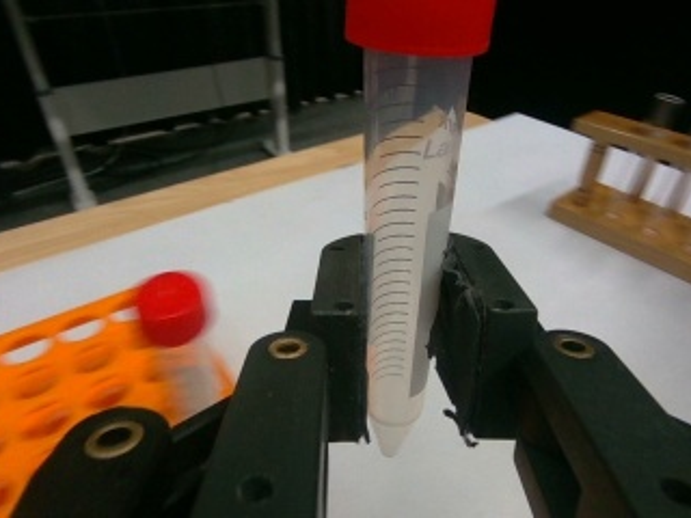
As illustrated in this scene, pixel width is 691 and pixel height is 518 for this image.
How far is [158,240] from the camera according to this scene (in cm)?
36.1

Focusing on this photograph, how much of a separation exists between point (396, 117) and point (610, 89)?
1.147m

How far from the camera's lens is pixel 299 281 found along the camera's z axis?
0.323 m

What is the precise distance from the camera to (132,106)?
1.570 m

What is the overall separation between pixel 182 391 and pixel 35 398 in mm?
89

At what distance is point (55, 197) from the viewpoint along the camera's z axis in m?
1.657

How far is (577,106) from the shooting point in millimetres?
1080

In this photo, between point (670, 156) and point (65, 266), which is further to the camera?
point (65, 266)

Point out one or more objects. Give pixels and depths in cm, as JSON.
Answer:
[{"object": "red-capped tube", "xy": [409, 236], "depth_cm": 7.4}]

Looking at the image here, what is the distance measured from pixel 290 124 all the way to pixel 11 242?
1.906 m

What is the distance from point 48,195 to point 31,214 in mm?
130

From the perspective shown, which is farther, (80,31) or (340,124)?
(340,124)

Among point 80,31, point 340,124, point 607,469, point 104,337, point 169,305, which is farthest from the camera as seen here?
point 340,124

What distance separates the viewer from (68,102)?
57.17 inches

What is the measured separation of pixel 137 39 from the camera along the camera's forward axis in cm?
167.8

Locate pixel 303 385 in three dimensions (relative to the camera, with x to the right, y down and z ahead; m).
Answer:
(-0.006, 0.017, 0.062)

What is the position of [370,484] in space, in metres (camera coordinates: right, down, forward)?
(0.011, 0.101, 0.208)

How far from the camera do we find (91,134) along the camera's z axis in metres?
1.921
